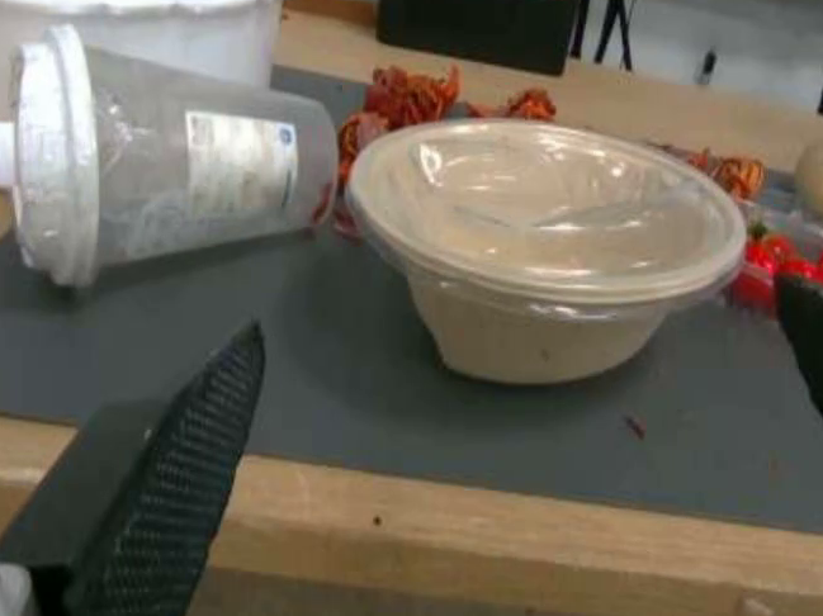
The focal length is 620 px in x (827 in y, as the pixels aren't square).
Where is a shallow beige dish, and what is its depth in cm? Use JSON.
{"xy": [547, 242], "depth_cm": 25.9}
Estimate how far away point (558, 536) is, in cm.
25.0
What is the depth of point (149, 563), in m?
0.081
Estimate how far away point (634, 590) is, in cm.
24.7
